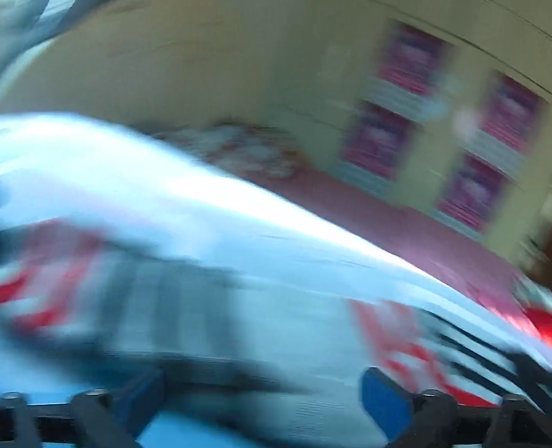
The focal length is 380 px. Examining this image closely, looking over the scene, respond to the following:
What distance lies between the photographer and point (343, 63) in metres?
2.35

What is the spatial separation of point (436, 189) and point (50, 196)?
2.51 meters

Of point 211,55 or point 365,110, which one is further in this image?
point 365,110

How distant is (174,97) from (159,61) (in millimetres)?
216

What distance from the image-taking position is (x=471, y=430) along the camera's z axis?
7.6 centimetres

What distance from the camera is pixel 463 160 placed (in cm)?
233.0

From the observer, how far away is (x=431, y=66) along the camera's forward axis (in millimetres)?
2204

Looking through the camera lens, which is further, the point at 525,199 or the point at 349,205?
the point at 525,199

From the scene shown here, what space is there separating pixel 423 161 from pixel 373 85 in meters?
0.60

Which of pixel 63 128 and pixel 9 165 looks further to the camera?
pixel 63 128

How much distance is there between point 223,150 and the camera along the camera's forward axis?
1160 millimetres

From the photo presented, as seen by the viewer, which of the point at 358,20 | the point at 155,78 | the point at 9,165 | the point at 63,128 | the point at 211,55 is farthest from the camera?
the point at 358,20

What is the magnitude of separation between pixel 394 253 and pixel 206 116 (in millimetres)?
1033

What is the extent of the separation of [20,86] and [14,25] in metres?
0.18

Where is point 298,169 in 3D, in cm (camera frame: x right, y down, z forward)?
(11.4, -27.4, 188.6)

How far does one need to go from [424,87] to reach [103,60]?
6.624 ft

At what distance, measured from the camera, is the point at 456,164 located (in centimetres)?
235.3

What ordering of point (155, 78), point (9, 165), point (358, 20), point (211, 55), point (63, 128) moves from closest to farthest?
point (9, 165)
point (63, 128)
point (155, 78)
point (211, 55)
point (358, 20)

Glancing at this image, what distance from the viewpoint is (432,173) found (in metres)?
2.42

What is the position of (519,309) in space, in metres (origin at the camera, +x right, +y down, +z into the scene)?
(0.928, 0.286, 1.201)

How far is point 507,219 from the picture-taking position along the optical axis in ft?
7.70

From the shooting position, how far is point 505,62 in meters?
2.03

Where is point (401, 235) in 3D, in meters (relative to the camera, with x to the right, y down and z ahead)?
(0.516, 0.038, 1.508)
